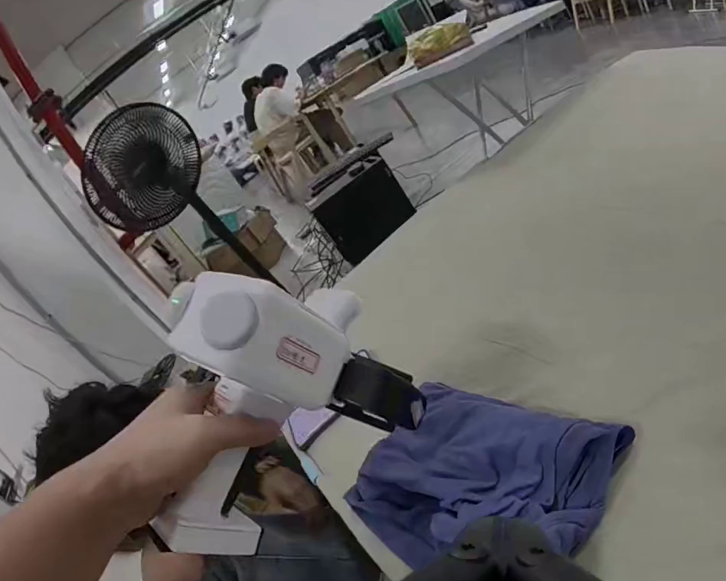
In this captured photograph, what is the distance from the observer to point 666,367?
34.4 cm

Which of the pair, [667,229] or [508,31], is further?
[508,31]

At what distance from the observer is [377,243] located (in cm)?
193.3

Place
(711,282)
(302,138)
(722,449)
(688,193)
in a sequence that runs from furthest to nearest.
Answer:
(302,138) > (688,193) > (711,282) > (722,449)

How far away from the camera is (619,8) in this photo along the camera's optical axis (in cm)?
399.9

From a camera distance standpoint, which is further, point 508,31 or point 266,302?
point 508,31

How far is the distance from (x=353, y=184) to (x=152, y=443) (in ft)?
5.414

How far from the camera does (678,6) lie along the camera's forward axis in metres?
3.424

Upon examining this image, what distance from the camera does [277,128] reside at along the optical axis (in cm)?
368.0

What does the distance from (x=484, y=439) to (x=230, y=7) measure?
1031.9cm

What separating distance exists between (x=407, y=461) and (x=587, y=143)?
0.727 meters

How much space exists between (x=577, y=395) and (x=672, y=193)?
37.3cm

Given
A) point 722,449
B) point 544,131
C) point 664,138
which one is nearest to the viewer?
point 722,449

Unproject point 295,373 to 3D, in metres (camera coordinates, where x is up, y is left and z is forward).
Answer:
(-0.055, 0.048, 0.298)

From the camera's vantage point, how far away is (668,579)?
0.704 ft

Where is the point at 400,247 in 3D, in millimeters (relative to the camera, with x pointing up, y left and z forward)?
(87, -73, 884)

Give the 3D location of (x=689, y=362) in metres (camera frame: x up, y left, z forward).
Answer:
(-0.064, -0.309, 0.331)

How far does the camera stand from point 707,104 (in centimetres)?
65.3

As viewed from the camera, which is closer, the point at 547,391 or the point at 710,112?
the point at 547,391

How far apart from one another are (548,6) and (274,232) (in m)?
2.334

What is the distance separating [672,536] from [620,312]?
0.874 feet

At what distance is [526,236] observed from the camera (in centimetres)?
65.4

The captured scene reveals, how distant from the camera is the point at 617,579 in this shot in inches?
9.51
